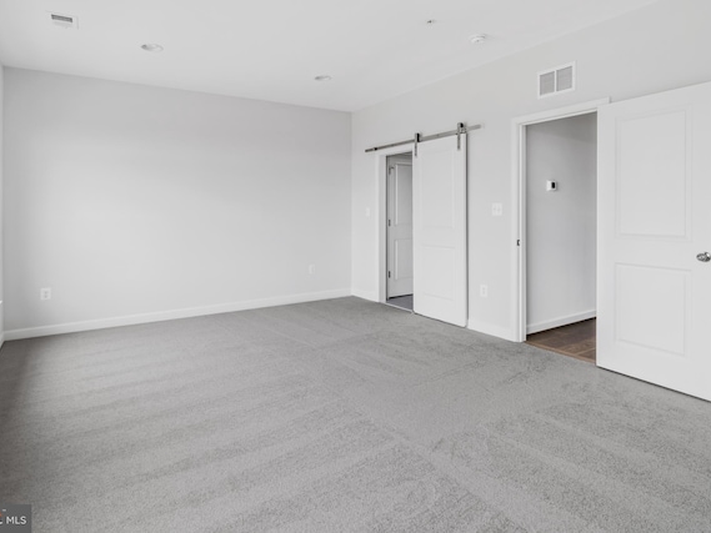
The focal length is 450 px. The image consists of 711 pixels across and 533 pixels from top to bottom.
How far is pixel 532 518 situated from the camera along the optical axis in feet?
5.86

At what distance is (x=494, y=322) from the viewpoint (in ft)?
14.7

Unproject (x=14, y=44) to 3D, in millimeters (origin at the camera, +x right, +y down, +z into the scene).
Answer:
(-2883, -1878, 3746)

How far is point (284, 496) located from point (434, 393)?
1.40 metres

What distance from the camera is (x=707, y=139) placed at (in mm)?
2850

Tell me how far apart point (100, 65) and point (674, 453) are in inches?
212

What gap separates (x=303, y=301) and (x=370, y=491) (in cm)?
435

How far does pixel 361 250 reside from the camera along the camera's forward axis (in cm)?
648

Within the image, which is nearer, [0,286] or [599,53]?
[599,53]

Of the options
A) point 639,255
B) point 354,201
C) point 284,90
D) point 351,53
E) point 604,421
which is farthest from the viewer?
point 354,201

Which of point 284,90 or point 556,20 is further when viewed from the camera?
point 284,90

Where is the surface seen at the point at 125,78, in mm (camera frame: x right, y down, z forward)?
(-2435, -1996, 4720)

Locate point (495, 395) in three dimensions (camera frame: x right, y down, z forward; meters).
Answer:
(0.93, 0.86, 3.03)

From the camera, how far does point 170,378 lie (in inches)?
132

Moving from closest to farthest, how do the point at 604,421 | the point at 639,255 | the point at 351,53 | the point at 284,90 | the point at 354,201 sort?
the point at 604,421
the point at 639,255
the point at 351,53
the point at 284,90
the point at 354,201

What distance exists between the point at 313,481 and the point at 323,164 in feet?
16.0

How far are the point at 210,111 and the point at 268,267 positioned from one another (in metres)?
2.03

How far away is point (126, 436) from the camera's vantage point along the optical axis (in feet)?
8.08

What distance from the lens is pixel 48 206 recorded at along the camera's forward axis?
4519 mm

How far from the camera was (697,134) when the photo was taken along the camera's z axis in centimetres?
289

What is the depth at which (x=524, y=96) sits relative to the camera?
4057 millimetres

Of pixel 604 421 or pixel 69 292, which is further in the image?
pixel 69 292

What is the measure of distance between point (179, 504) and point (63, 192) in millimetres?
3962
